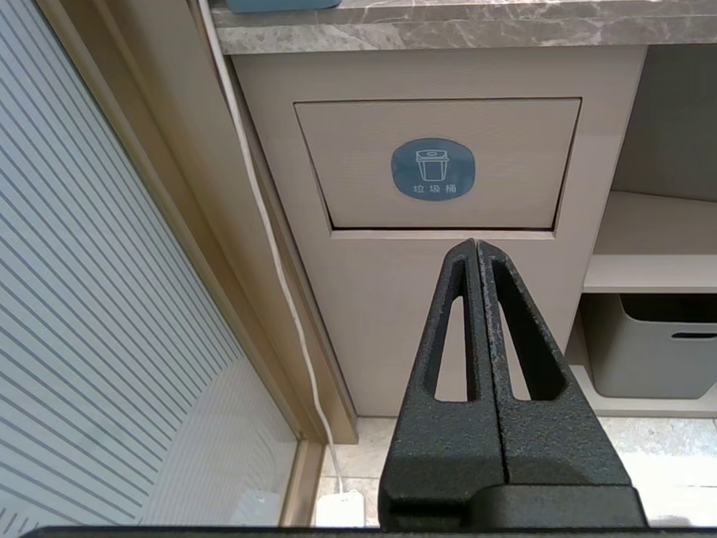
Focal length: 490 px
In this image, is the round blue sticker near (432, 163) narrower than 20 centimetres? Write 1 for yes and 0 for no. 1
